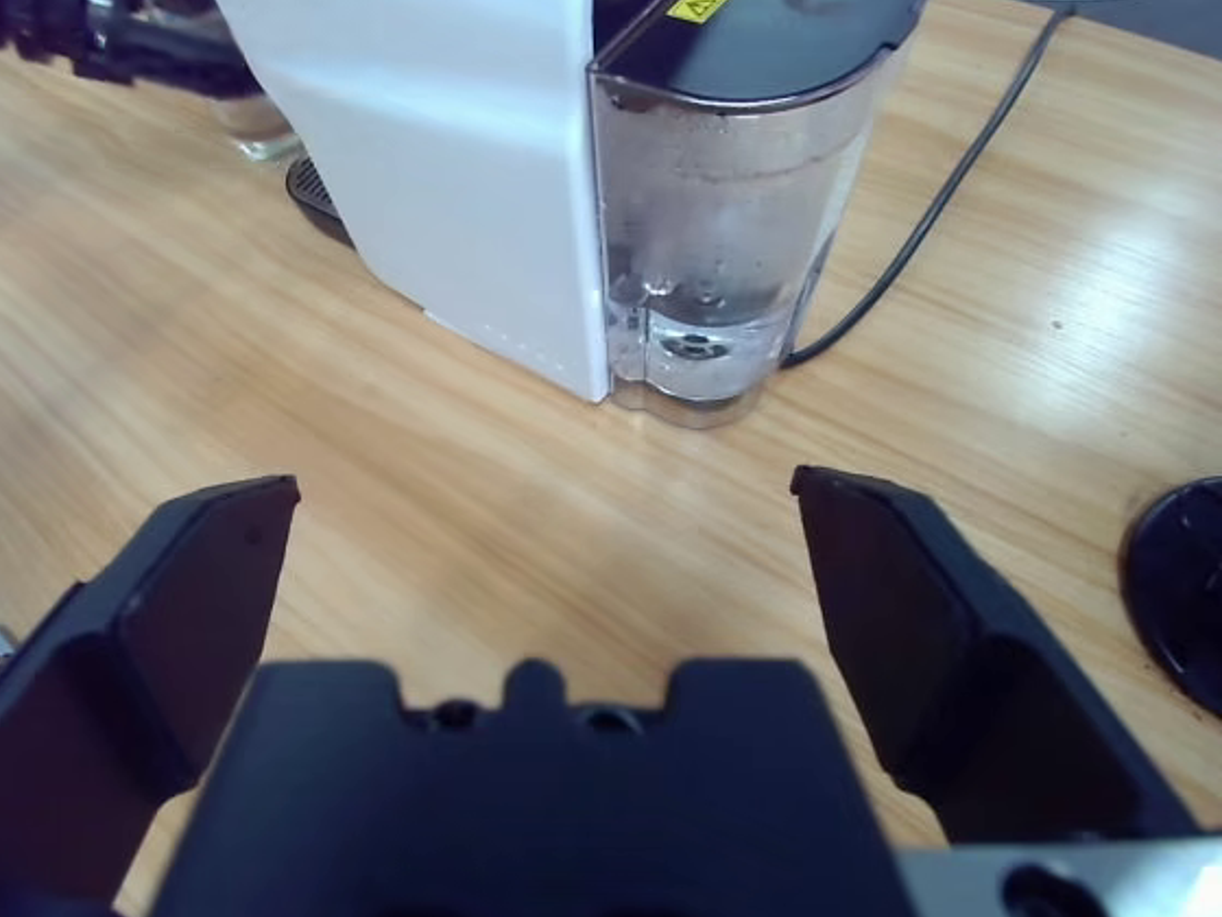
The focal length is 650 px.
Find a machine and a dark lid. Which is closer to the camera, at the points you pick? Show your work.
Machine: pixel (594, 160), depth ≈ 21.3 cm
Dark lid: pixel (753, 29), depth ≈ 18.2 cm
Compare the depths: 18.2 < 21.3
Closer: dark lid
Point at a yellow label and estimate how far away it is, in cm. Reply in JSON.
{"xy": [690, 12], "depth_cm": 18.9}
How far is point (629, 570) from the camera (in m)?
0.295
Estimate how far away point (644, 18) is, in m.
0.190
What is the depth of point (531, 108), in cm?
20.5
